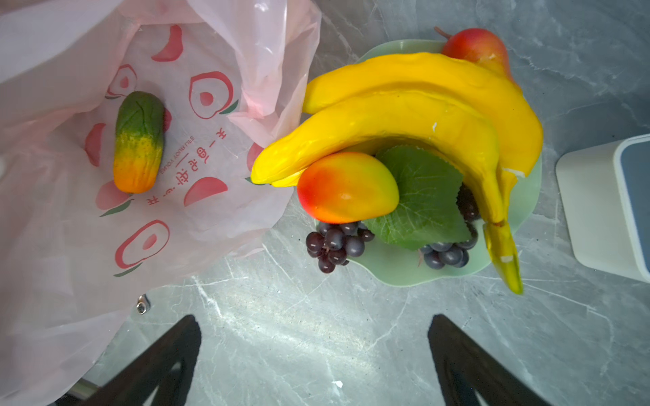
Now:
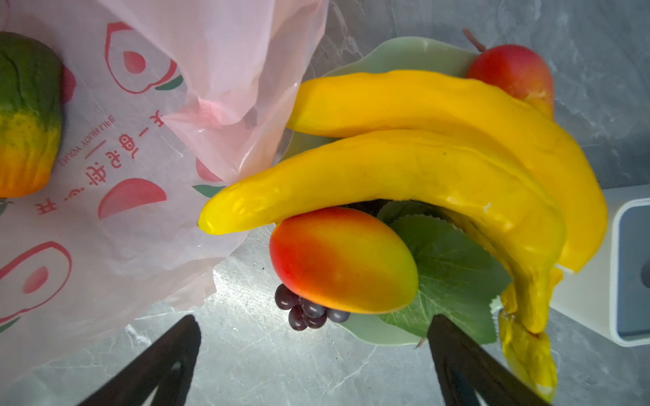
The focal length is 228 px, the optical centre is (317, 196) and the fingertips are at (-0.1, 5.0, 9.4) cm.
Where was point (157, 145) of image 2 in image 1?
[221, 152]
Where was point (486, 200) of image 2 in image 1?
[433, 121]
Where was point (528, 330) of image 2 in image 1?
[492, 221]
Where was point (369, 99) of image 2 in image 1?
[353, 80]
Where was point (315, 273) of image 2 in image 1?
[325, 197]
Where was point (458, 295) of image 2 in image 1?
[432, 202]
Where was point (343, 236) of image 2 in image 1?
[340, 163]
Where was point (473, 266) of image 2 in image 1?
[435, 173]
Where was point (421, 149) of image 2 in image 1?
[383, 97]
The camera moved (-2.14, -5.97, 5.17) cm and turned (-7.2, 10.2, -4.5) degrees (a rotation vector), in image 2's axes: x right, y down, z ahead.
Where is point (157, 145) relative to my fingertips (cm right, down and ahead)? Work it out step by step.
Same point in image 1: (221, 152)
Lens distortion: small
Without the rotation = (221, 152) rotated by (7.2, -10.2, 4.5) degrees = (170, 105)
Shift in y = 105 - 145 = -40 px
Pixels from centre = 105 - 196 = -91 px
Depth = (focal length * move down - pixels from centre * move ahead) / shift = (228 * (-5.97) - (-91) * 5.17) / (-40) = (-1361.16 - (-470.47)) / (-40) = -890.69 / (-40) = 22.3 cm
Right of the camera: about -15.6 cm
Down from the camera: about -4.7 cm
From the fingertips = (right, down, depth) - fingertips = (-15.6, -4.7, 22.3) - (-0.1, 5.0, 9.4) = (-15.5, -9.7, 12.9) cm
Would the fingertips close on that exact spot? no
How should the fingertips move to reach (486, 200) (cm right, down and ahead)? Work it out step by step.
Same point in image 1: (433, 121)
Lens distortion: small, but non-square pixels can throw off triangulation
Estimated depth: about 9.7 cm
Right of the camera = (x - centre x) * depth / focal length = (486 - 317) * 9.7 / 228 = 7.2 cm
Down from the camera = (y - centre y) * depth / focal length = (200 - 196) * 9.7 / 228 = 0.2 cm
From the fingertips = (right, down, depth) - fingertips = (7.2, 0.2, 9.7) - (-0.1, 5.0, 9.4) = (7.3, -4.8, 0.3) cm
Would the fingertips close on that exact spot? no
